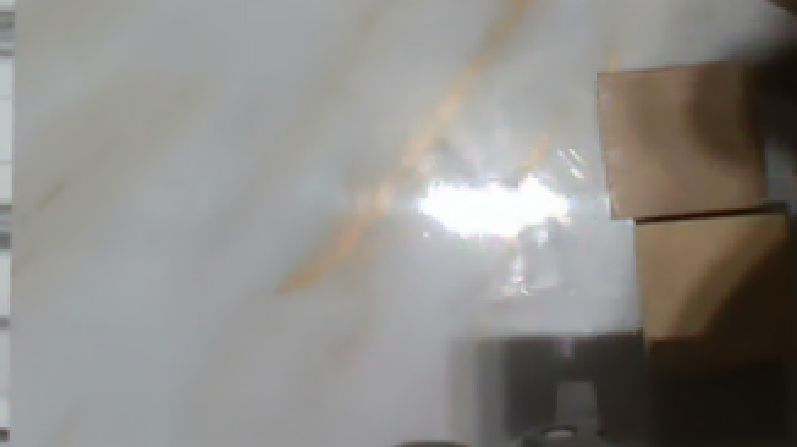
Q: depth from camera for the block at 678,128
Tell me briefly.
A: The camera is 9 inches from the block at 678,128.
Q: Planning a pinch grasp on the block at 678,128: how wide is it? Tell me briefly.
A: About 1 inch.
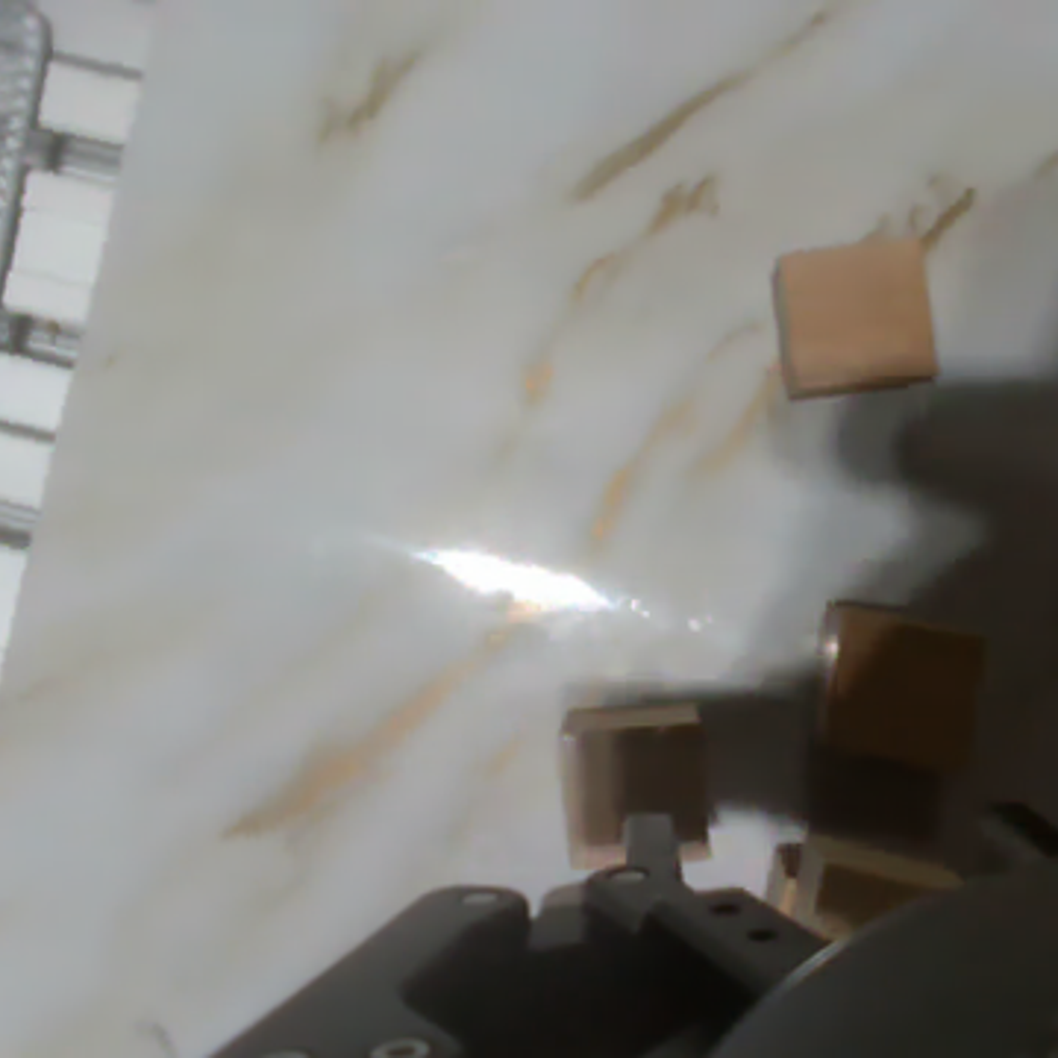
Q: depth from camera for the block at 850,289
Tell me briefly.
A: The camera is 11 inches from the block at 850,289.
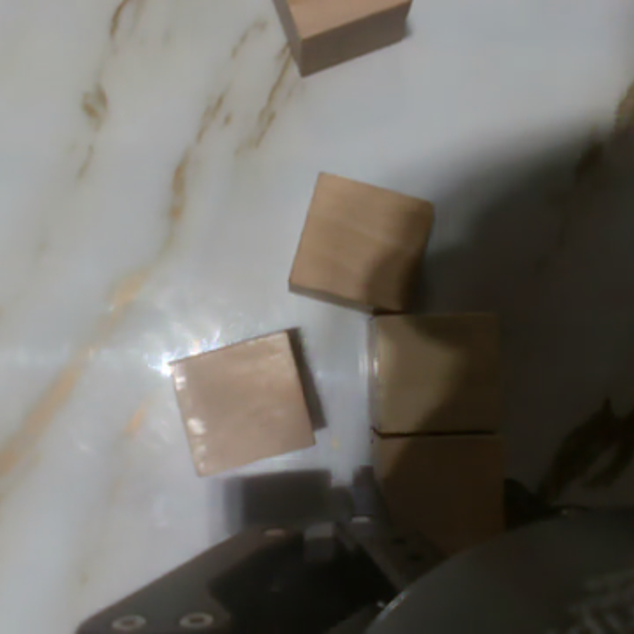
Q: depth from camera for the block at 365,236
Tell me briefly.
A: The camera is 8 inches from the block at 365,236.
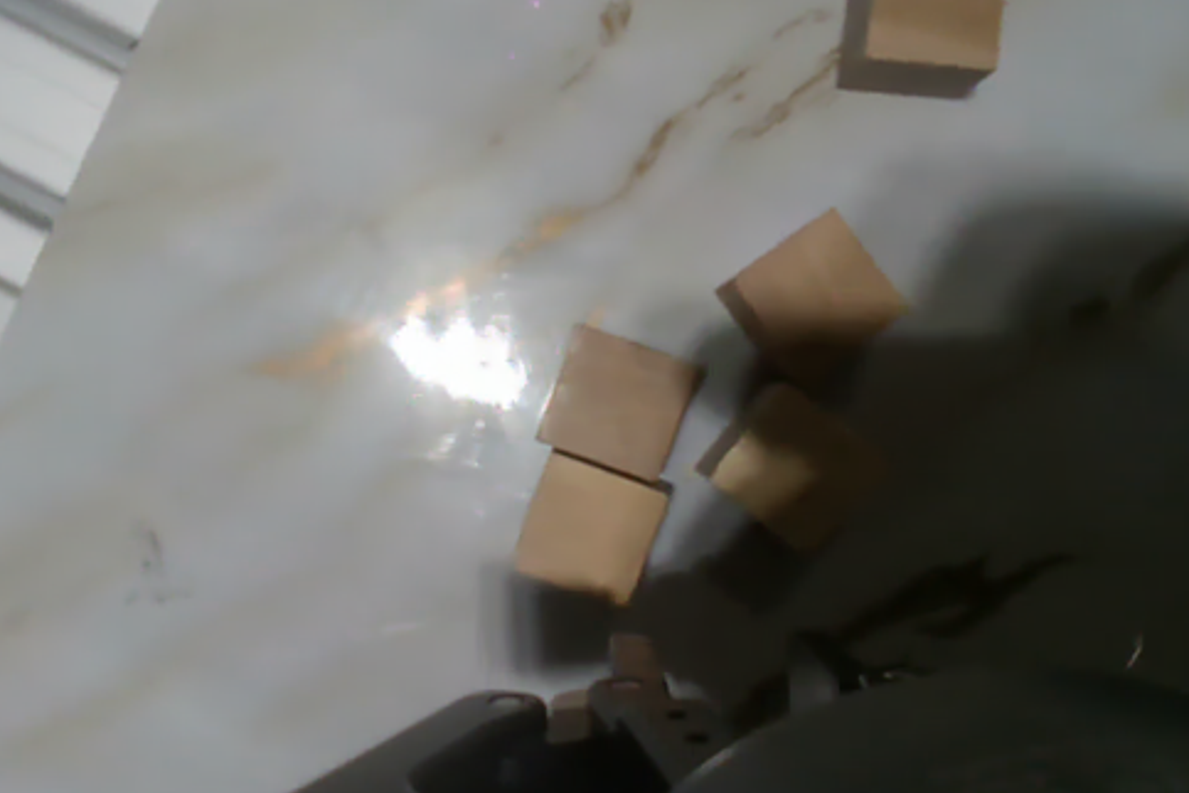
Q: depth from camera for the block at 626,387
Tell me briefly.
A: The camera is 10 inches from the block at 626,387.
